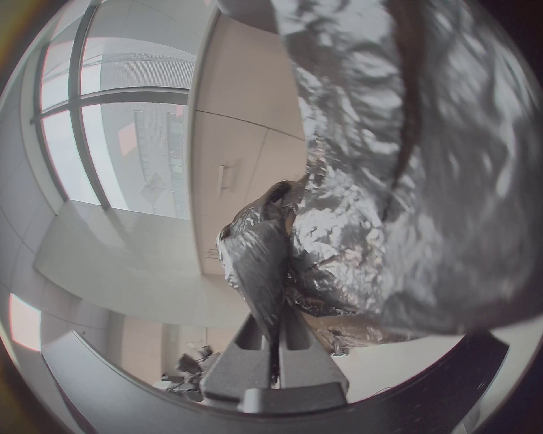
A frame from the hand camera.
From where the picture was taken, the point at (217, 109) is about 13.2 inches away.
A string stretched from the point at (169, 250) to the point at (195, 187) would measure 37.7 inches.
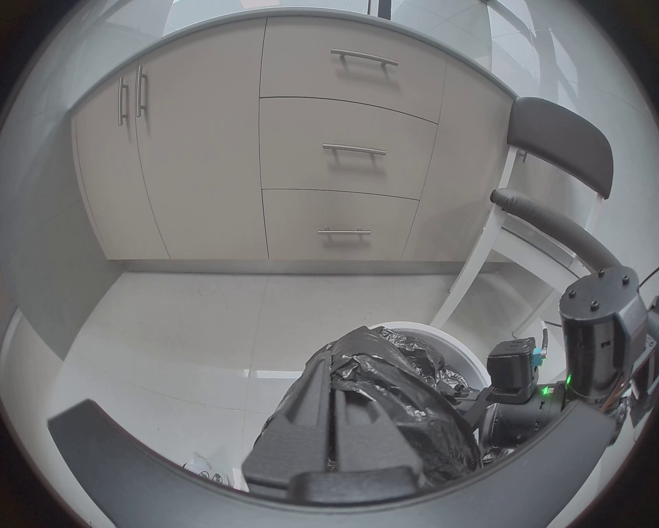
From where the picture was taken, the point at (300, 334) is about 18.6 inches away.
A string stretched from the point at (217, 224) to the point at (340, 161) would measure 15.1 inches.
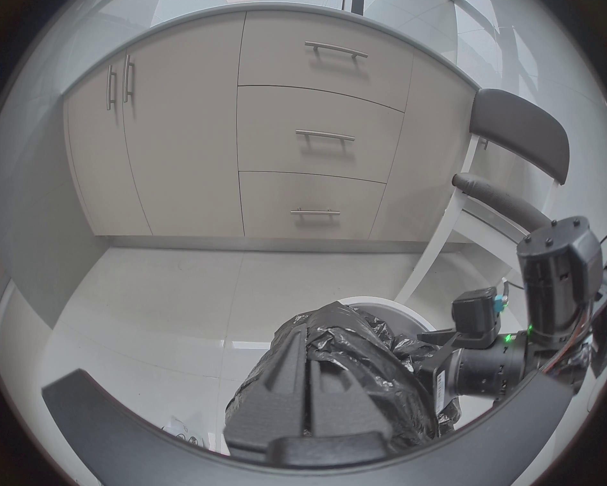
From where the picture was taken, the point at (306, 199) is about 19.5 inches away.
A string stretched from the point at (361, 100) to the point at (319, 229) would measure 16.1 inches.
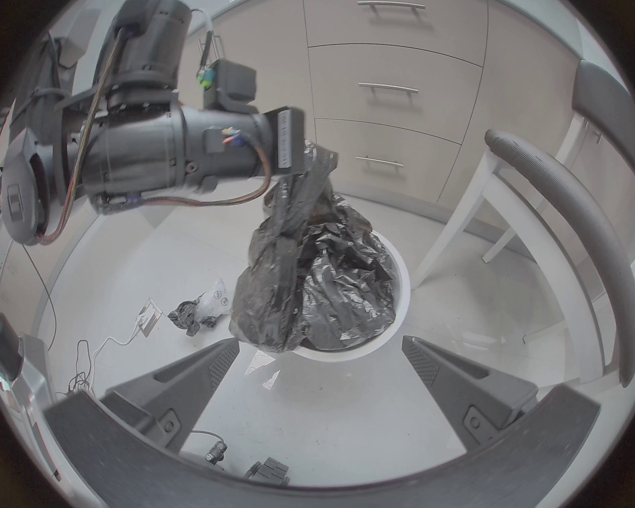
From where the picture was taken, the point at (396, 283) is about 10.2 inches away.
A string stretched from the point at (386, 379) to the point at (396, 283) would measure 11.1 inches.
